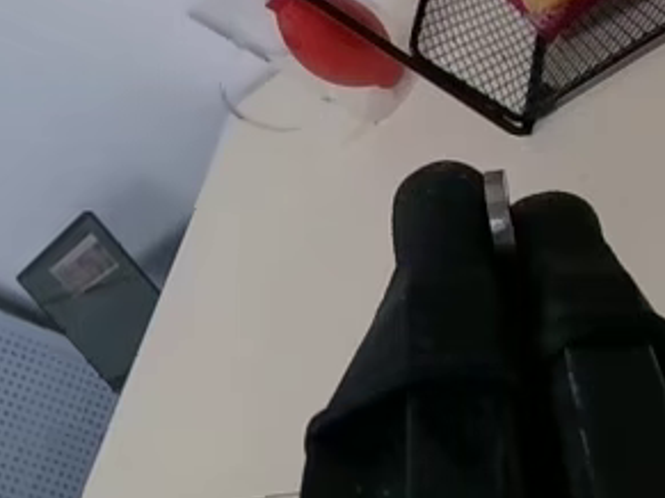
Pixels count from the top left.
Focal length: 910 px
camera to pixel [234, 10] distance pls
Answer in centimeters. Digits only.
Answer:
51.1
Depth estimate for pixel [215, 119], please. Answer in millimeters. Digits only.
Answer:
920
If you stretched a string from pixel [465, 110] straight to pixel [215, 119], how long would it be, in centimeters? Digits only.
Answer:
51.7
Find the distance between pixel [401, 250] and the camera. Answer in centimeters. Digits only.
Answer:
8.8
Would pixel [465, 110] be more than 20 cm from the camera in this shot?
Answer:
yep
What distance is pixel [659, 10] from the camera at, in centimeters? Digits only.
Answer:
32.5
